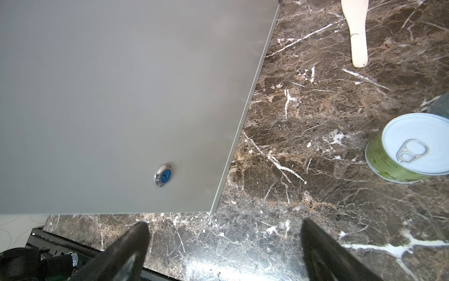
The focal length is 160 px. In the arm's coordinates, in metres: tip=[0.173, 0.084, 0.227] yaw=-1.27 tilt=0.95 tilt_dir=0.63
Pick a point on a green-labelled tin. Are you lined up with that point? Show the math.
Green-labelled tin: pixel (408, 150)
Going straight down, the gripper lands at: (274, 218)
Gap right in the picture ≈ 0.181 m
Gap up in the picture ≈ 0.074 m
Picture right, in the arm's axes = (cos(yaw), sin(yaw)) = (cos(-1.27), sin(-1.27)) = (0.296, -0.955)
Picture up, in the arm's axes = (-sin(yaw), cos(yaw)) = (0.955, 0.296)
Move = gap right * picture right + gap up * picture up = 0.181 * (0.296, -0.955) + 0.074 * (0.955, 0.296) = (0.124, -0.151) m
New position = tip + move = (0.173, 0.084) + (0.124, -0.151) = (0.297, -0.067) m
Length of the move = sqrt(0.124^2 + (-0.151)^2) = 0.195 m
Lined up (within 0.02 m)? 0.195 >= 0.02, so no
